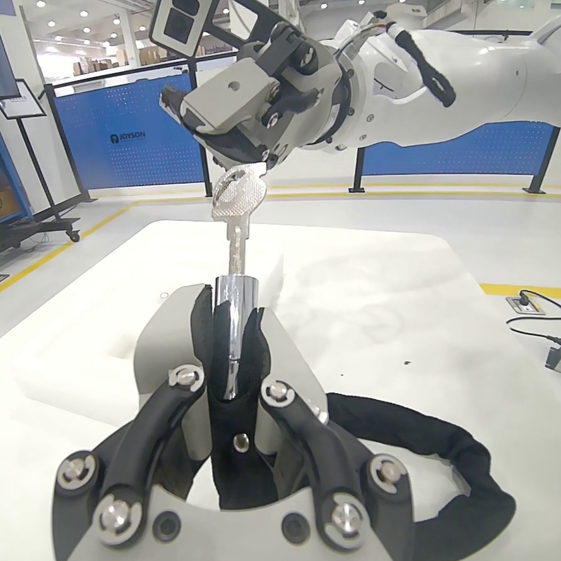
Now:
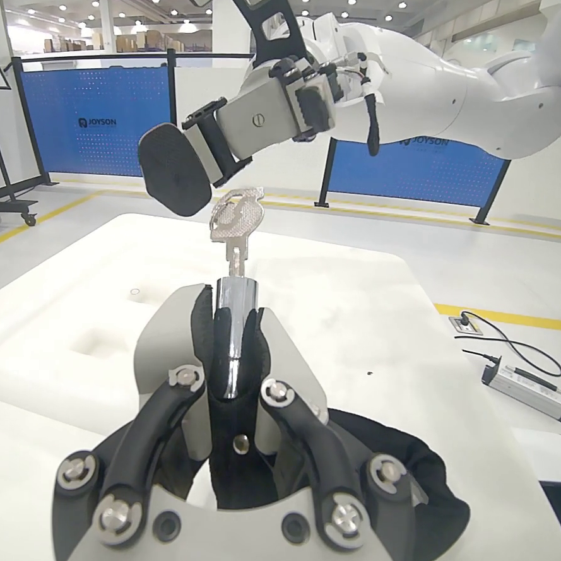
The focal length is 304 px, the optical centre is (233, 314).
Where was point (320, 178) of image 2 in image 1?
[353, 163]
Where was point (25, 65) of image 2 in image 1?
[57, 91]
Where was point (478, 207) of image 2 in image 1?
[531, 176]
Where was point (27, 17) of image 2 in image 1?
[55, 44]
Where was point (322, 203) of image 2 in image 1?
[357, 188]
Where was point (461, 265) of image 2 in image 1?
[517, 240]
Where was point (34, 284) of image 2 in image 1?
[75, 295]
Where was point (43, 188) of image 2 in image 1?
[84, 205]
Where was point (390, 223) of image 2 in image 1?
[433, 201]
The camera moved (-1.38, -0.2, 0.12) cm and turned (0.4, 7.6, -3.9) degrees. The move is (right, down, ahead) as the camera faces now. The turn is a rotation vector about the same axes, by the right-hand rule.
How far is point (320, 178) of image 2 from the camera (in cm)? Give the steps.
Match in image 1: (353, 163)
Lens distortion: small
Corrected for the turn = (353, 163) rotated by (-0.4, -7.6, 3.9) degrees = (317, 179)
Disparity in x = 317 - 320 = -3 px, too small to triangulate
Depth by eye ≈ 283.1 cm
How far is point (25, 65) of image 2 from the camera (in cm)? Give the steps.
Match in image 1: (57, 91)
Lens distortion: too large to triangulate
Depth by eye ≈ 274.4 cm
